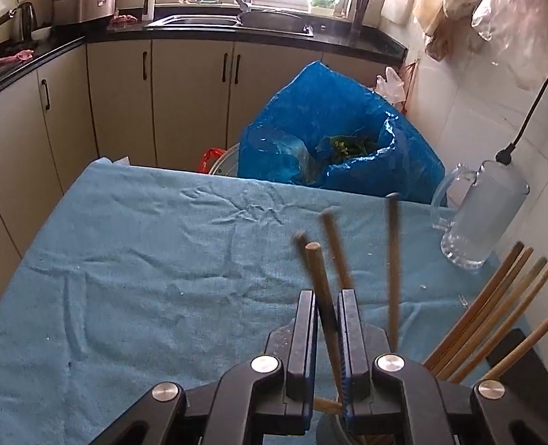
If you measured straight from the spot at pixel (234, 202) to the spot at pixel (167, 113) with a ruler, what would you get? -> ~114.3 centimeters.
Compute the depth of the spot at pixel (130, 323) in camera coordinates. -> ~31.3 centimeters.
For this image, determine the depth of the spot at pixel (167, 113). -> ~141.0 centimeters.
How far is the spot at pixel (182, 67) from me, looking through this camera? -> ~125.6 centimeters.
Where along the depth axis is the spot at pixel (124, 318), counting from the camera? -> ~31.5 centimeters.
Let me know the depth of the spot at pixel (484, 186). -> ~35.4 centimeters.
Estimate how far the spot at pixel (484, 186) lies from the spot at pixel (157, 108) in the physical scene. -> ~141.3 centimeters.
